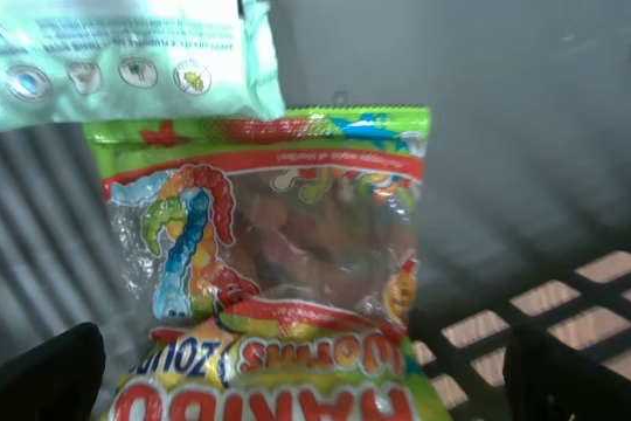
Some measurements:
1. As a shutter curtain closes across the frame starting from the right, which is hidden last, the snack pouch at pixel (258, 206) or the pale green packet at pixel (59, 60)?
the pale green packet
2. If this photo were rotated 180 degrees, would the pale green packet at pixel (59, 60) end up right of centre?
yes
3. If the photo is revealed on screen with an upward wipe, which of the pale green packet at pixel (59, 60) or the snack pouch at pixel (258, 206) shows up first?
the snack pouch
